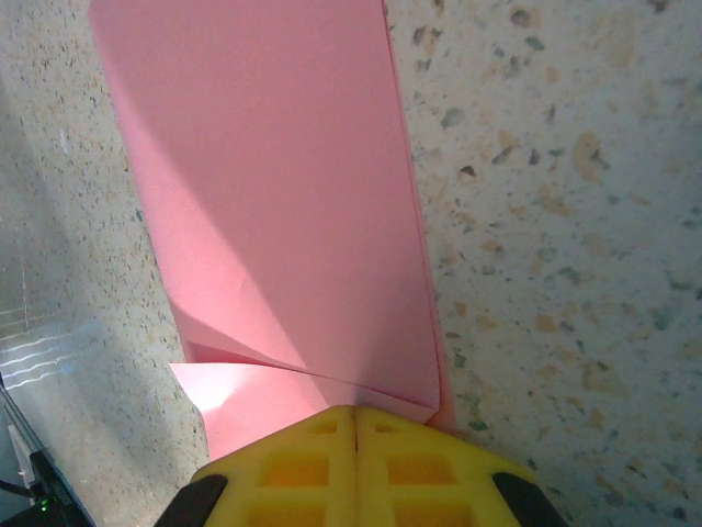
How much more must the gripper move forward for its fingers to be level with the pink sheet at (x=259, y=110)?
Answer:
About 2.7 cm along the axis.
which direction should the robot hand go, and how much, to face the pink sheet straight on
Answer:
2.1 cm left and 6.2 cm up, roughly.
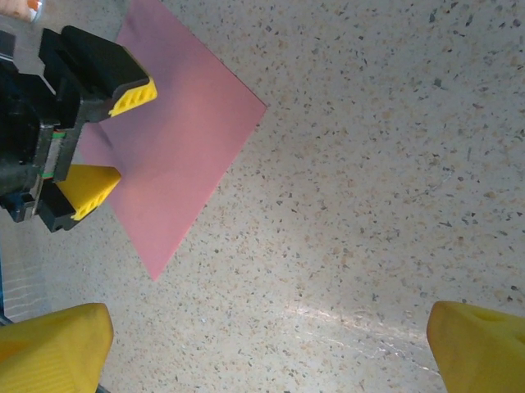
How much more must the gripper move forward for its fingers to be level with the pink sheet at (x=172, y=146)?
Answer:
About 19.6 cm along the axis.
